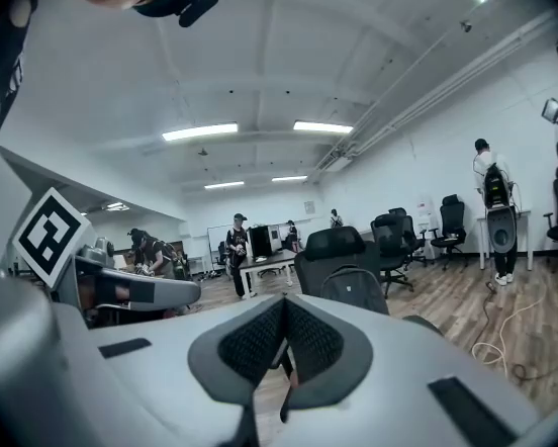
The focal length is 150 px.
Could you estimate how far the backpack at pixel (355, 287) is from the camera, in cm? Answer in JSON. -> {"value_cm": 71.0}
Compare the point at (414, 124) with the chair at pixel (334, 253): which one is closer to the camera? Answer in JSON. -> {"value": "chair at pixel (334, 253)"}
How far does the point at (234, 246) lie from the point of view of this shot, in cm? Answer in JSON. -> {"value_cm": 279.3}
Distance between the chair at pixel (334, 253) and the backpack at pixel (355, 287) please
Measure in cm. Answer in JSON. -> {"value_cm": 24.8}
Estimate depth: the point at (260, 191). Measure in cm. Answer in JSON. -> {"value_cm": 608.4}
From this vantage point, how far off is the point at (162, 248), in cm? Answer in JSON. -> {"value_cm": 222.8}
